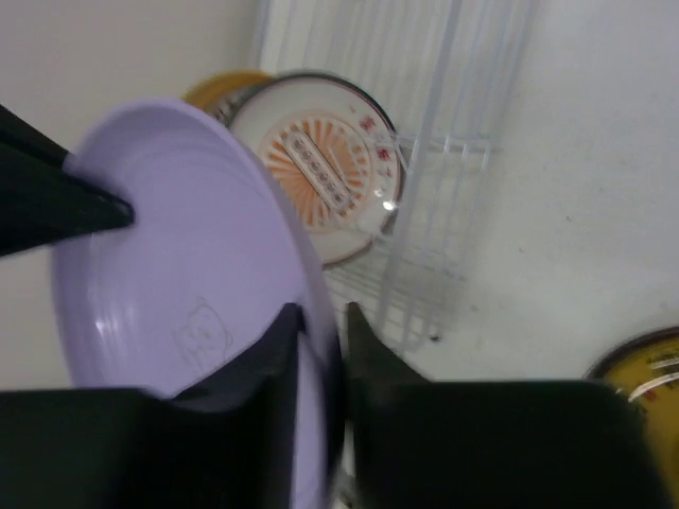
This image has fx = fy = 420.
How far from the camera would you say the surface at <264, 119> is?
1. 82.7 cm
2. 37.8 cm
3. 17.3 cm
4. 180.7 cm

2

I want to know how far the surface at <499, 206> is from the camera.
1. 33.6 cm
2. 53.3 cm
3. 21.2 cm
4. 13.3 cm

1

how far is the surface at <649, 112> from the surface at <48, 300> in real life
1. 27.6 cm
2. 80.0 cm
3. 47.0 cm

2

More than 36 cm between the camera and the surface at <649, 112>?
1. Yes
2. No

2

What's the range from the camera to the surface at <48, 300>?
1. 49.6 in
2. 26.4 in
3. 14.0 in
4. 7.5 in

2

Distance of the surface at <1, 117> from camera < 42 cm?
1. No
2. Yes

2

